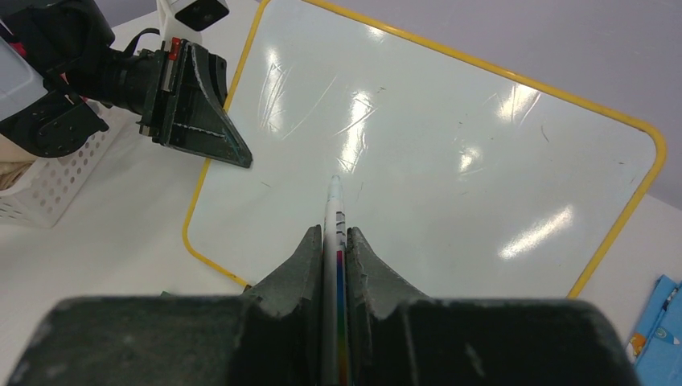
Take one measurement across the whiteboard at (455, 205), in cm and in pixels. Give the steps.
True size ≈ 31.8 cm
Edges: (234, 124), (599, 259)
Apparent size = √((599 − 234)² + (259 − 124)²) = 389 px
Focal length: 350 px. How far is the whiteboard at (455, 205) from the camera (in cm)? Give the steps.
Distance = focal length × true size ÷ apparent size = 350 × 31.8 ÷ 389 = 28.6 cm
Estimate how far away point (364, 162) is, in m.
0.294
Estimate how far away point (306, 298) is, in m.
0.076
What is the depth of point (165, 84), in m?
0.311
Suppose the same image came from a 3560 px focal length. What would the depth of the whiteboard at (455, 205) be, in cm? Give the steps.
Distance = focal length × true size ÷ apparent size = 3560 × 31.8 ÷ 389 = 291.0 cm
